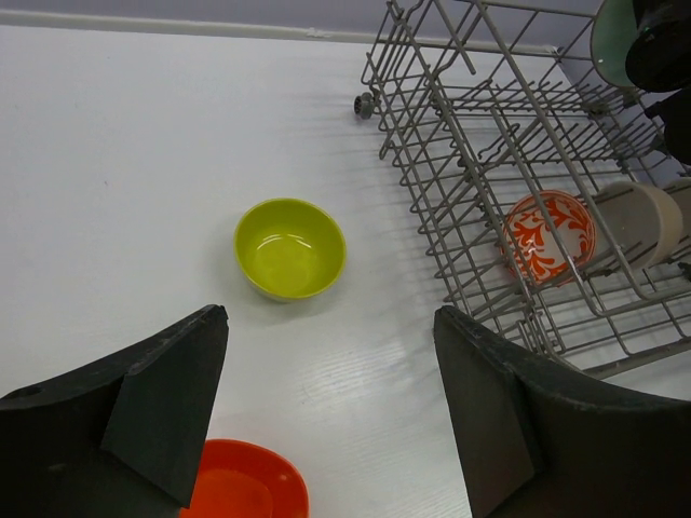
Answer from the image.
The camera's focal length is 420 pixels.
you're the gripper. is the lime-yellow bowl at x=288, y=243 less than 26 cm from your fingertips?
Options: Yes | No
No
